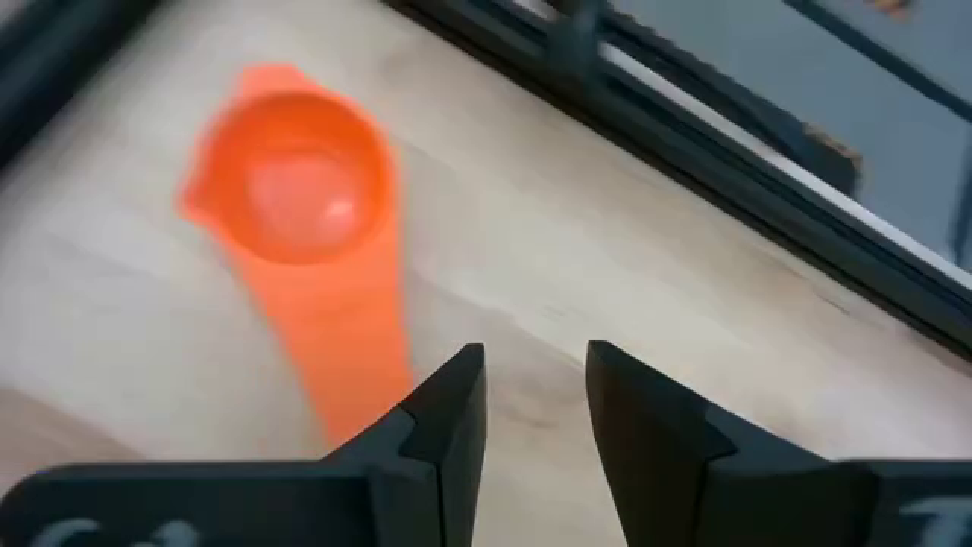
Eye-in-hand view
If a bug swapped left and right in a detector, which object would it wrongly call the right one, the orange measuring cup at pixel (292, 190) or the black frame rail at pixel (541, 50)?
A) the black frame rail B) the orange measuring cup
B)
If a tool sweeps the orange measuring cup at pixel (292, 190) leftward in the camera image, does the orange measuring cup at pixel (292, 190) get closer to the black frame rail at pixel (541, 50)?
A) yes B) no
B)
